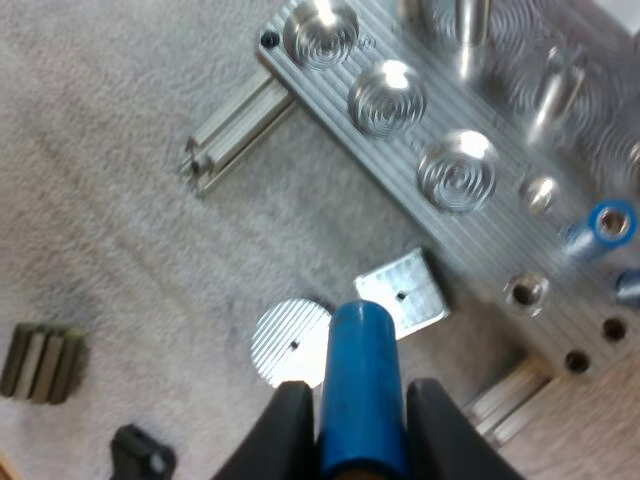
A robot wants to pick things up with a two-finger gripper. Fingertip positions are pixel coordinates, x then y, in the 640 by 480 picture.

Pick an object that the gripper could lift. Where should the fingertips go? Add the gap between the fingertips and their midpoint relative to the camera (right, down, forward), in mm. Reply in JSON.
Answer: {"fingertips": [[524, 115], [583, 76]], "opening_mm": 31, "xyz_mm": [105, -71, 284]}

